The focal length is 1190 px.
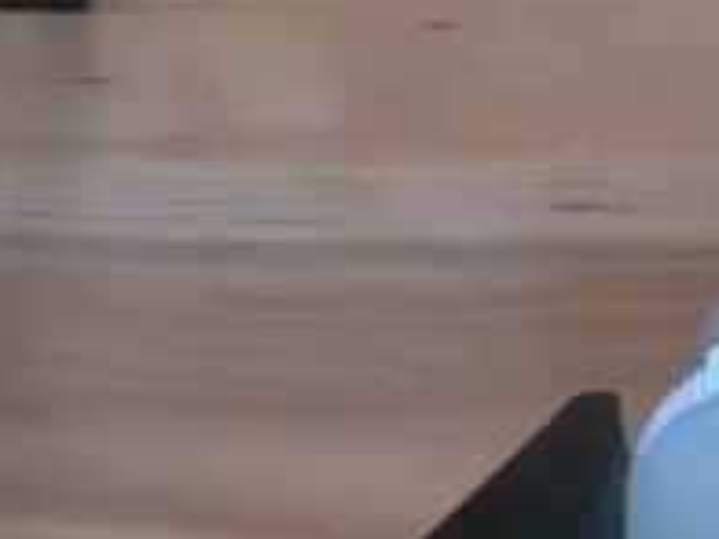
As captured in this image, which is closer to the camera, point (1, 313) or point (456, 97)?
point (456, 97)

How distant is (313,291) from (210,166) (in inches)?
1.02

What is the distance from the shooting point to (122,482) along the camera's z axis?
0.22 m

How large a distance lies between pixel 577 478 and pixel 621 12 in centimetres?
10.5

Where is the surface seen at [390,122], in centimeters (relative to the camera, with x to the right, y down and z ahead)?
(0.5, -2.3, 18.9)

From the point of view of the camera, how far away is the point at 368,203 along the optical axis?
7.58 inches

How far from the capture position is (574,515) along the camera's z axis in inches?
3.07

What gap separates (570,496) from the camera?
0.08 metres

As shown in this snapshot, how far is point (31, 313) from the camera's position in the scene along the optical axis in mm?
219

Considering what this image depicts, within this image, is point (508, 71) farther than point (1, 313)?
No

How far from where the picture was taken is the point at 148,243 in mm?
209

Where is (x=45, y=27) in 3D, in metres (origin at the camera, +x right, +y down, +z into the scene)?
(-0.048, -0.039, 0.208)

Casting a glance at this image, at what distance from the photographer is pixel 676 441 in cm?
9.3

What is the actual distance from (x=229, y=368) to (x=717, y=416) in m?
0.12

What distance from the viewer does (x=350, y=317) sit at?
0.646 ft

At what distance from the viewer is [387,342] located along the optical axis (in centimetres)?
19.5

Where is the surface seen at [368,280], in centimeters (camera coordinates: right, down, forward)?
(0.2, 0.2, 19.5)
